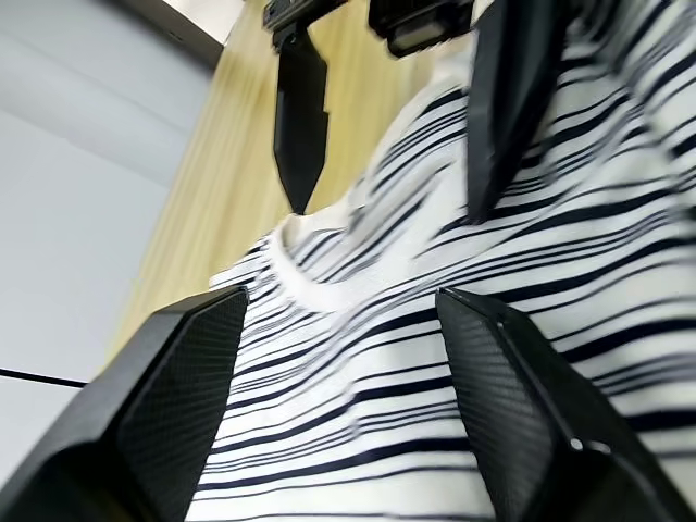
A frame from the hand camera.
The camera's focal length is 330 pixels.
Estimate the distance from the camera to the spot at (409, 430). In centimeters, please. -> 10.9 cm
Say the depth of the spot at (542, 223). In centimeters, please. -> 10.8 cm
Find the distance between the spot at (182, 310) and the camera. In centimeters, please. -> 7.4 cm
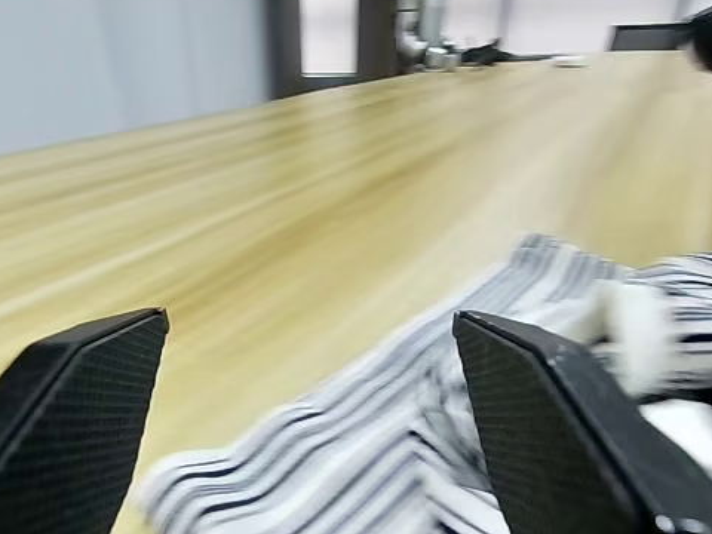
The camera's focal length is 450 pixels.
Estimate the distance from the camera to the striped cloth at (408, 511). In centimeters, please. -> 15.5 cm
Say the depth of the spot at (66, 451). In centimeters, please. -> 5.8 cm
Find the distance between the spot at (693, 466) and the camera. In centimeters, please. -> 5.2 cm
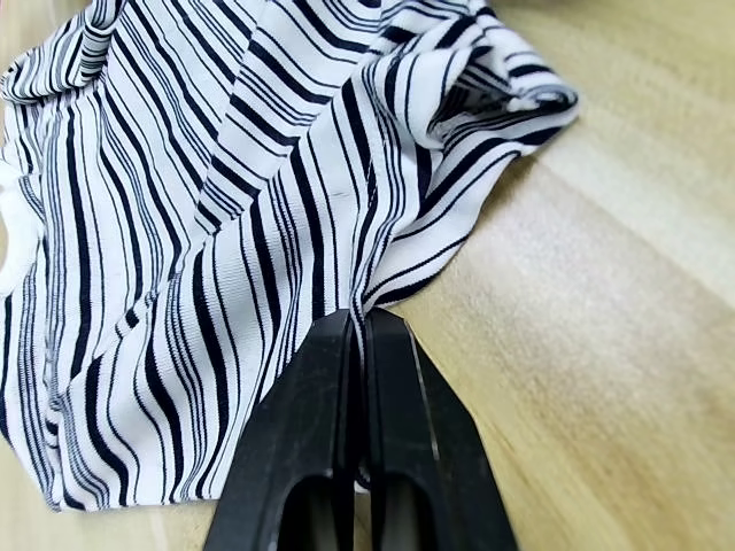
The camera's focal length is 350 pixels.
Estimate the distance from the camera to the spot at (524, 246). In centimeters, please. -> 8.6 cm
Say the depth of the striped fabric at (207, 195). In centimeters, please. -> 14.3 cm
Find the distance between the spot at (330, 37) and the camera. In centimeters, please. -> 12.7 cm
